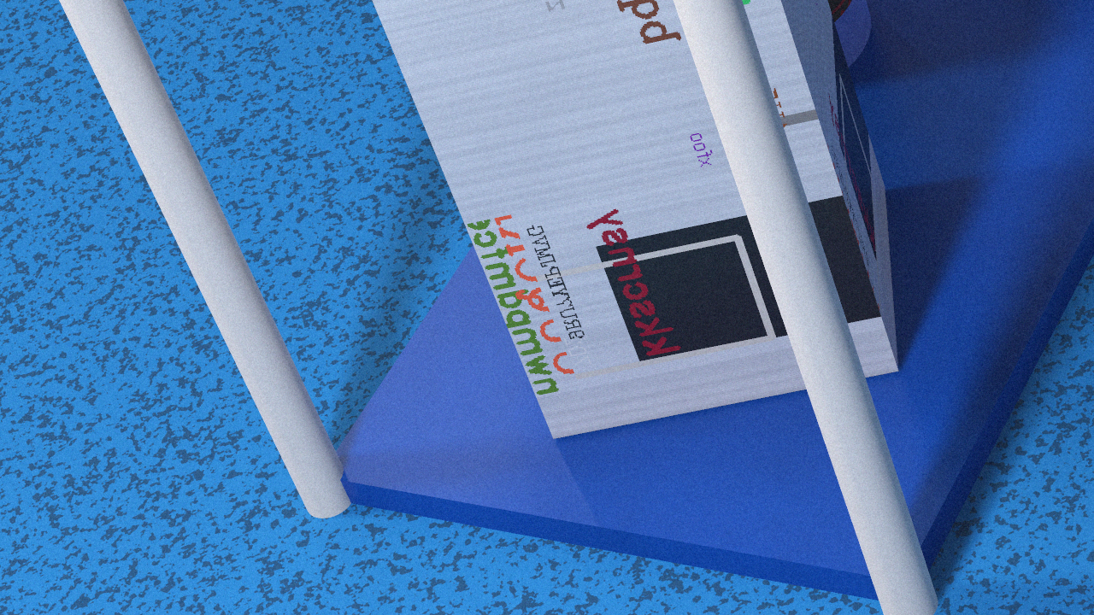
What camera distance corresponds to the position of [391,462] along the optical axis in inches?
33.33

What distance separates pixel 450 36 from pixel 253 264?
0.188 metres

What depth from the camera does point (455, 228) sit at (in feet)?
3.004

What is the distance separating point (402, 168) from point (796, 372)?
162mm

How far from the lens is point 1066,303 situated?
0.830 m

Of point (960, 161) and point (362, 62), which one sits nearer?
point (960, 161)

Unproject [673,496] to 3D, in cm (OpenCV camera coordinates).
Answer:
(2.8, 4.3, 81.1)

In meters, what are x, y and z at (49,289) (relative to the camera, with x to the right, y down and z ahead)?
(-0.131, -0.005, 0.946)

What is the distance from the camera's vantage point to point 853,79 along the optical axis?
89.9 cm

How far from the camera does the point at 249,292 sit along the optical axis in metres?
0.807

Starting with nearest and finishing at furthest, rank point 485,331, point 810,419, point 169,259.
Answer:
point 810,419 → point 485,331 → point 169,259

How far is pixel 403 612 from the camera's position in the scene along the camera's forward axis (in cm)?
82.1

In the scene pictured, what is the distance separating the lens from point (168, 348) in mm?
914

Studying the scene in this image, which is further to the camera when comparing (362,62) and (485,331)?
(362,62)

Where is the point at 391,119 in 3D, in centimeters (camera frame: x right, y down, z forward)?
(-4.1, -5.0, 95.7)

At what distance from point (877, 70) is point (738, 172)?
217 mm

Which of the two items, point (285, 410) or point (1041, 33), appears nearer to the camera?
point (285, 410)

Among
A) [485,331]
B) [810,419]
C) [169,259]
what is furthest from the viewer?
[169,259]

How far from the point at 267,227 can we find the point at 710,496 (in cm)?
18.2

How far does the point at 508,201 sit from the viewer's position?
78.6 cm

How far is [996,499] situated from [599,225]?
4.18 inches

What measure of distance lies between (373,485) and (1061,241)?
170mm

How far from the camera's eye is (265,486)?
0.866 metres
